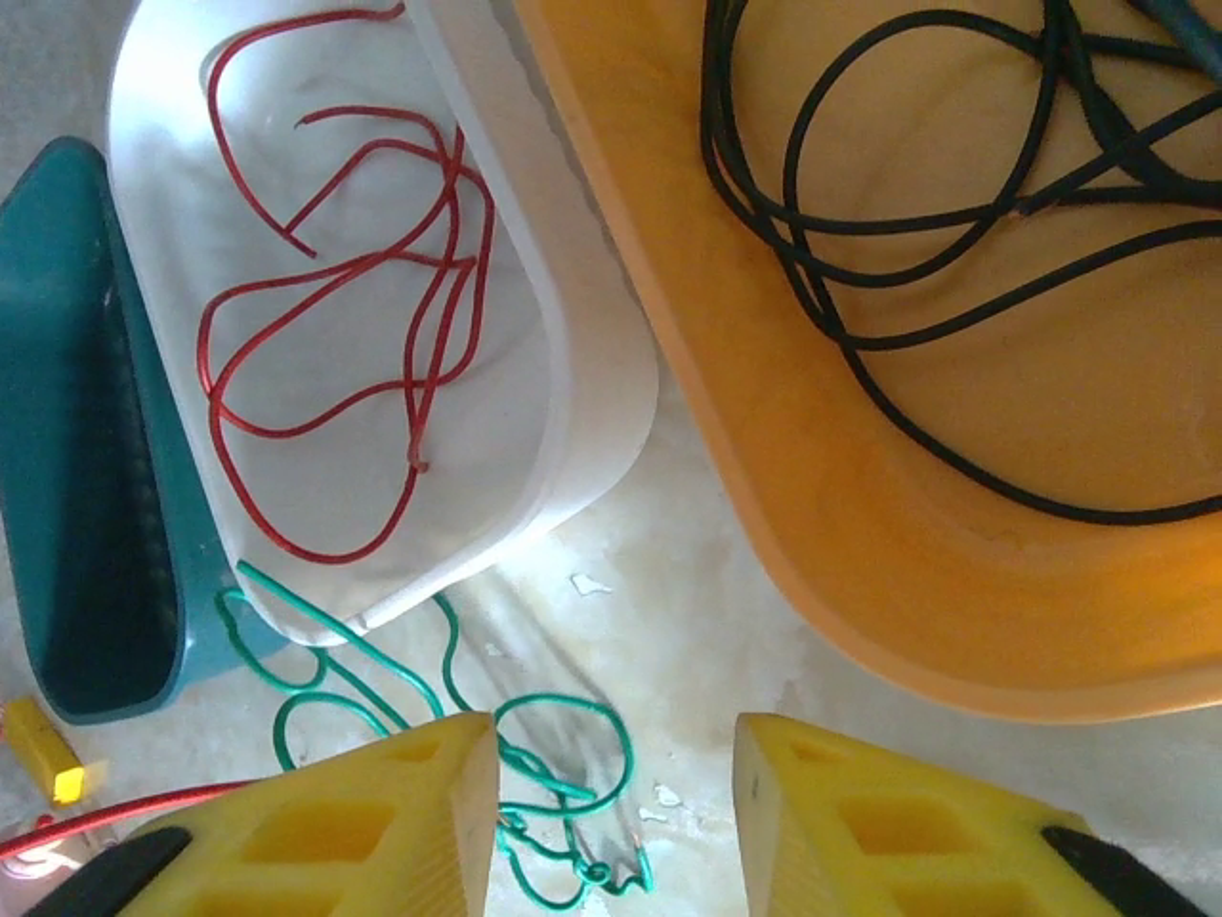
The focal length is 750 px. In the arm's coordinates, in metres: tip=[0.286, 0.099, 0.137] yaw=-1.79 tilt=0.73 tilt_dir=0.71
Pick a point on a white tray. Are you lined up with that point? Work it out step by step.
White tray: at (592, 383)
Going straight down, the gripper lands at: (799, 641)
Offset right in the picture ≈ -0.054 m
Offset up in the picture ≈ 0.052 m
Picture right, in the arm's axes = (cos(yaw), sin(yaw)) = (cos(-1.79), sin(-1.79)) = (-0.217, -0.976)
Picture up, in the arm's axes = (-sin(yaw), cos(yaw)) = (0.976, -0.217)
Move = offset right × picture right + offset up × picture up = -0.054 × (-0.217, -0.976) + 0.052 × (0.976, -0.217) = (0.062, 0.041) m
New position = tip + move = (0.286, 0.099) + (0.062, 0.041) = (0.348, 0.140) m
Length of the move = √(0.062² + 0.041²) = 0.074 m
Lined up (within 0.02 m)? 0.074 ≥ 0.02, so no
